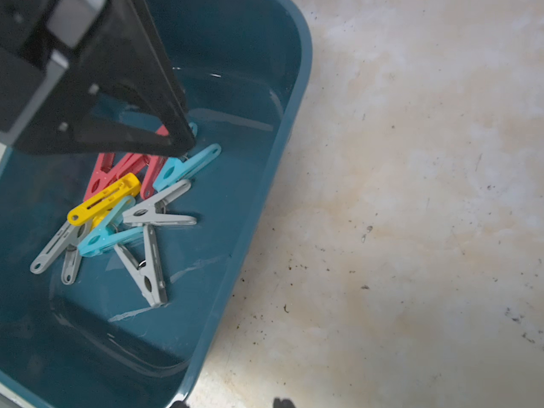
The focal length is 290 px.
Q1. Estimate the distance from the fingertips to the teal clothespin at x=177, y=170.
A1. Approximately 161 mm

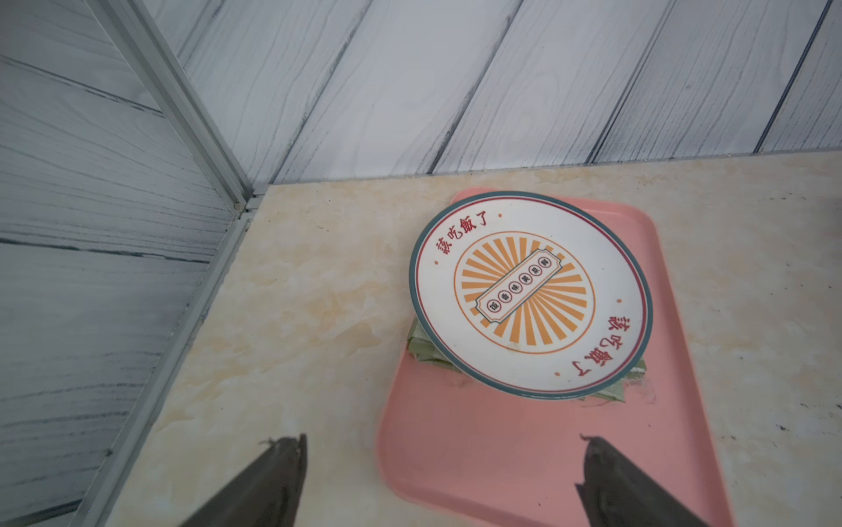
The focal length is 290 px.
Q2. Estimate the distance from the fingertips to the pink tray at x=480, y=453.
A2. Approximately 127 mm

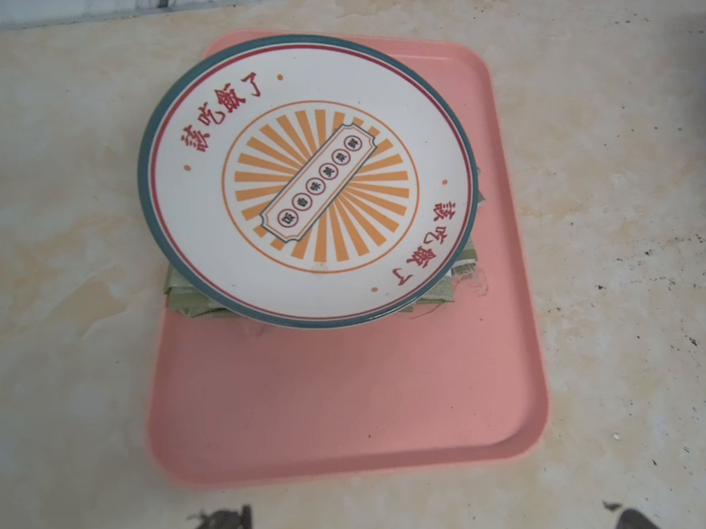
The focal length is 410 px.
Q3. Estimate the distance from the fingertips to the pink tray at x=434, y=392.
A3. Approximately 144 mm

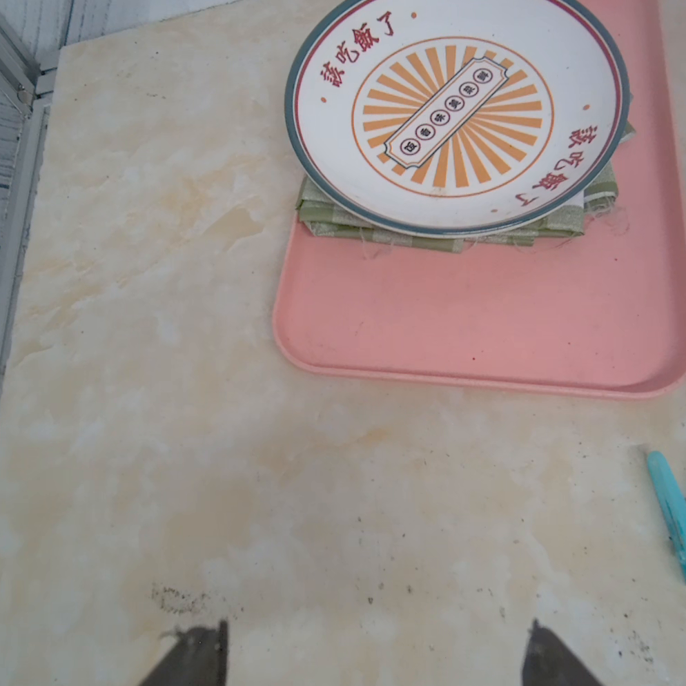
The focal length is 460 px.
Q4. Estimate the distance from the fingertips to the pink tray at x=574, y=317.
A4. Approximately 206 mm

